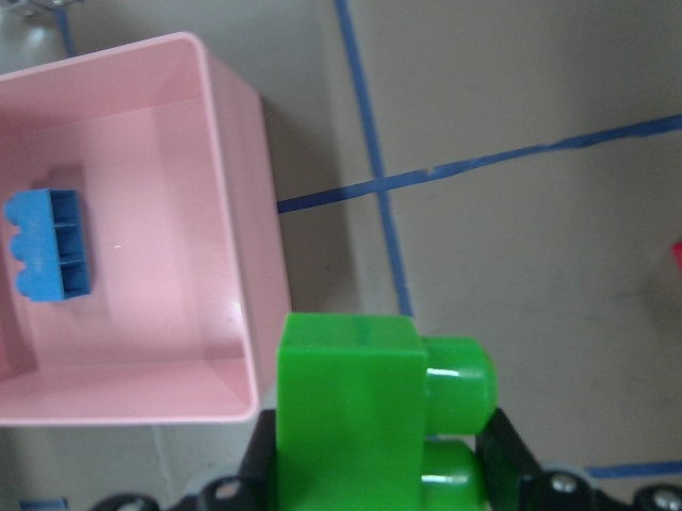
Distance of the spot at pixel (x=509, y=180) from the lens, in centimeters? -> around 36.0 cm
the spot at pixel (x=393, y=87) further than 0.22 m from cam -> yes
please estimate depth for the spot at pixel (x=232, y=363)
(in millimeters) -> around 421 mm
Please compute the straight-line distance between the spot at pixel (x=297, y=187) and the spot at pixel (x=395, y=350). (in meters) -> around 0.290 m
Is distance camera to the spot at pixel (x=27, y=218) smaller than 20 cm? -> no
